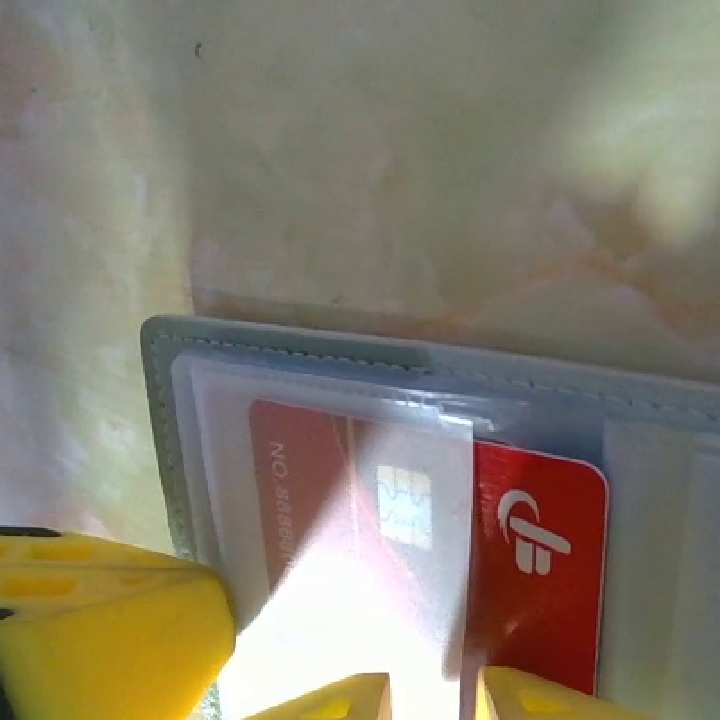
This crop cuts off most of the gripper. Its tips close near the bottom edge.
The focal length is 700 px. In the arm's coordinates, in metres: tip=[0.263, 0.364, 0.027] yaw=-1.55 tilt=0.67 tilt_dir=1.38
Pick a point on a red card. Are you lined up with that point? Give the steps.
Red card: pixel (538, 538)
Where the gripper would land, going straight down: (460, 683)
Error right in the picture ≈ 0.011 m
Error up in the picture ≈ 0.025 m
Picture right, in the arm's axes = (cos(yaw), sin(yaw)) = (cos(-1.55), sin(-1.55)) = (0.021, -1.000)
Picture up, in the arm's axes = (-sin(yaw), cos(yaw)) = (1.000, 0.021)
Move = error right × picture right + error up × picture up = 0.011 × (0.021, -1.000) + 0.025 × (1.000, 0.021) = (0.025, -0.010) m
Goal = tip + move = (0.263, 0.364) + (0.025, -0.010) = (0.288, 0.354) m
Distance to move = √(0.025² + (-0.010)²) = 0.027 m
Lined up (within 0.02 m)? 0.027 ≥ 0.02, so no
